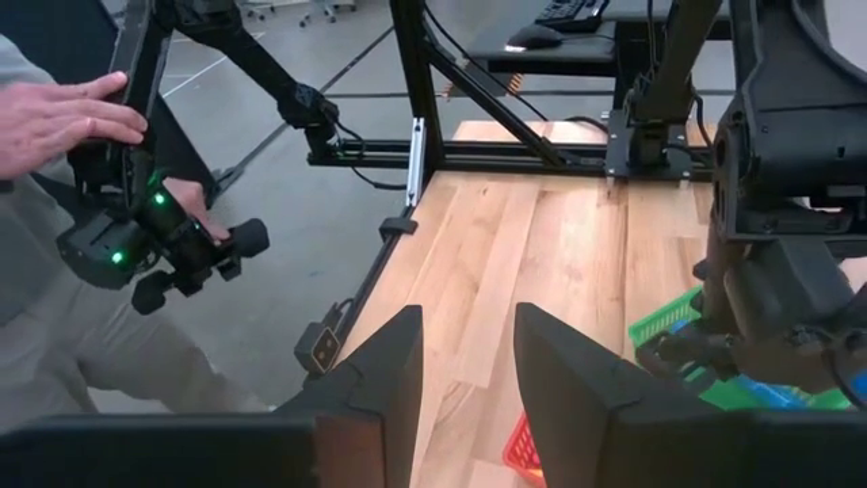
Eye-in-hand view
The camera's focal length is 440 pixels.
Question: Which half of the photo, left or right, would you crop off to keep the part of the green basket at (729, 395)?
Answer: left

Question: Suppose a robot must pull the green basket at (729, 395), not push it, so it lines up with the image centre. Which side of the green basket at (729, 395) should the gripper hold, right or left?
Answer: left

